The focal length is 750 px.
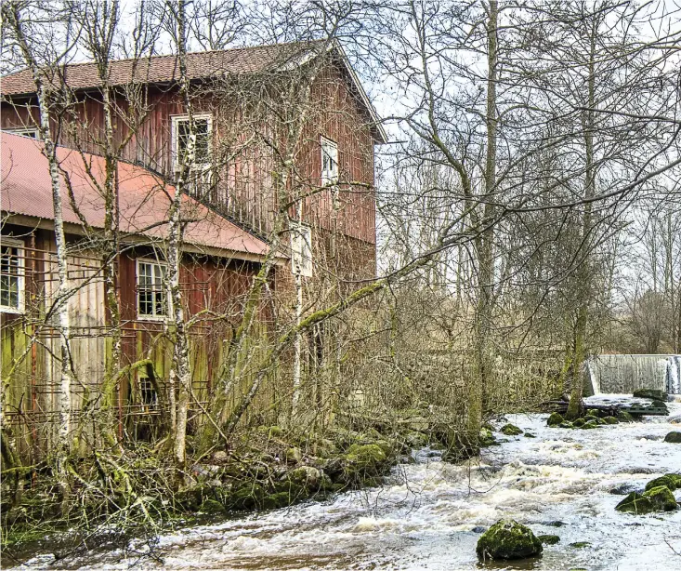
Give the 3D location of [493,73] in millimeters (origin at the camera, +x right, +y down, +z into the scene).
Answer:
(1439, -1993, 7031)

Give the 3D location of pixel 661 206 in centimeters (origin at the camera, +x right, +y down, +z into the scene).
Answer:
(305, -75, 713)

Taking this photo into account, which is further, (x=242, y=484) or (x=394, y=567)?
(x=242, y=484)

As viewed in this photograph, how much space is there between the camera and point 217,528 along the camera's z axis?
33.5 ft

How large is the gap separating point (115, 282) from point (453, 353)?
6109mm

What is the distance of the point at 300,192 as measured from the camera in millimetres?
12922

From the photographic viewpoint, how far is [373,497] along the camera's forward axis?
11656mm

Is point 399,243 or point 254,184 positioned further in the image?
point 254,184

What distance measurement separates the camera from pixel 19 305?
10.9 meters

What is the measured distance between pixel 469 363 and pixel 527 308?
1.50 m

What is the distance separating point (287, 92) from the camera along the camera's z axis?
1262 centimetres

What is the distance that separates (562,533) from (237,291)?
769cm

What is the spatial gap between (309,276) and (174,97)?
20.0ft

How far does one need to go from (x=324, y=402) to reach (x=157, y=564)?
4.00 meters

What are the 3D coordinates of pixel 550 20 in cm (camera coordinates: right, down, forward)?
(152, -191, 542)

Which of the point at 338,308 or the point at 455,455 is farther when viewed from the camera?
the point at 455,455

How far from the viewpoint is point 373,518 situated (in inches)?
414

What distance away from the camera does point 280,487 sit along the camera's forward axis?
11.7 meters

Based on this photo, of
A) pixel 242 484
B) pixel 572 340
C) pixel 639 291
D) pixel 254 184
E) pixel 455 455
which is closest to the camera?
pixel 242 484

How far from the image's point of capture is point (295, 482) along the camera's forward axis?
39.1 feet

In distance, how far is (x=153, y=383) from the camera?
12.0 meters

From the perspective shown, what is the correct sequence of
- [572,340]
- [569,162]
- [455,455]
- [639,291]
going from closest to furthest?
1. [569,162]
2. [455,455]
3. [572,340]
4. [639,291]

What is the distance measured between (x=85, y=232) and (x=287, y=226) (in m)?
4.13
